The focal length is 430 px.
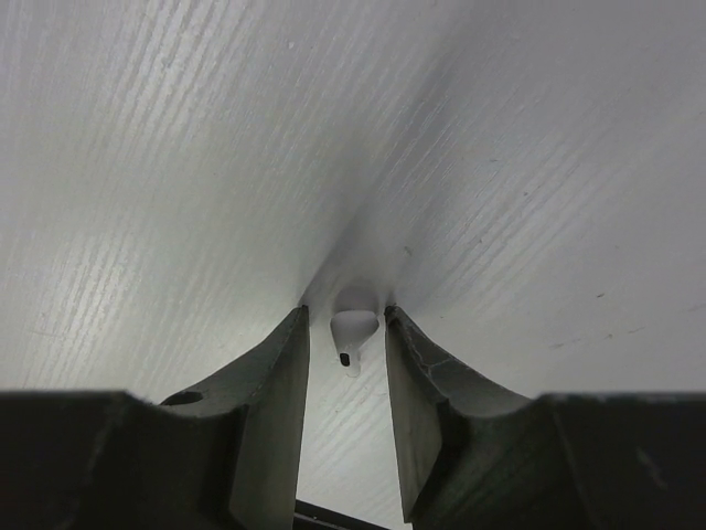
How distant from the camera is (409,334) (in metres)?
0.114

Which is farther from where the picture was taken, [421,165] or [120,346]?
[120,346]

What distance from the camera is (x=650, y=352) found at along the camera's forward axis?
0.528 feet

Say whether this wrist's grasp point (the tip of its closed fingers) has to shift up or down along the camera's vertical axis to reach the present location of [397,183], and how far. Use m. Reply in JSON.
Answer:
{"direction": "up", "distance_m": 0.040}

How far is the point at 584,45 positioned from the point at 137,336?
6.49 inches

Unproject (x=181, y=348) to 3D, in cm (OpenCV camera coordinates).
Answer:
(-6.4, 3.0, 15.9)

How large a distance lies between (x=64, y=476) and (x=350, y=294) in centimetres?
11.6

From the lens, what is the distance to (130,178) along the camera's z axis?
122 millimetres

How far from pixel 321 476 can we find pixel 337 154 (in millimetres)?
158

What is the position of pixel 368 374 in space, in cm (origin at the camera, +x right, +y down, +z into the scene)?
(0.6, 4.2, 16.7)

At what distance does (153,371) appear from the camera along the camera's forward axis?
0.166 m

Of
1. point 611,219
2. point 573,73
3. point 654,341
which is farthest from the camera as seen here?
point 654,341

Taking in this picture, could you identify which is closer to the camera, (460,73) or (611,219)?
(460,73)

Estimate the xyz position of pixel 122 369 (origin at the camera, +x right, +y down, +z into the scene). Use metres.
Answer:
(-0.089, 0.040, 0.165)

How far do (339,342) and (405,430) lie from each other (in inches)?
2.30

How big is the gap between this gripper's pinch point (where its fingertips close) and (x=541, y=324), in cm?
6.9

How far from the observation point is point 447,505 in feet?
0.212

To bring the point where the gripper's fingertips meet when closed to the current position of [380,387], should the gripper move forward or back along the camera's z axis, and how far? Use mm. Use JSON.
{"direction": "forward", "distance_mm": 21}

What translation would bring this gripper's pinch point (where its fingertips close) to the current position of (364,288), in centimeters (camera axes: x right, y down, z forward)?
(0.6, -0.9, -0.6)

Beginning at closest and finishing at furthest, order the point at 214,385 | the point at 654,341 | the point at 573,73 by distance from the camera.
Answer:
the point at 214,385 → the point at 573,73 → the point at 654,341

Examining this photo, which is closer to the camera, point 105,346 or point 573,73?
point 573,73

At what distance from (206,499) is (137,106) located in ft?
0.330

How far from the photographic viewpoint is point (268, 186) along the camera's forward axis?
4.86 inches

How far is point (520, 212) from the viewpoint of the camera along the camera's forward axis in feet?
0.422

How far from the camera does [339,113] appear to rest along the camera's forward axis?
0.369ft

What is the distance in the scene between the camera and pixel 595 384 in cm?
17.0

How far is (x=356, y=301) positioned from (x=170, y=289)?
2.48 inches
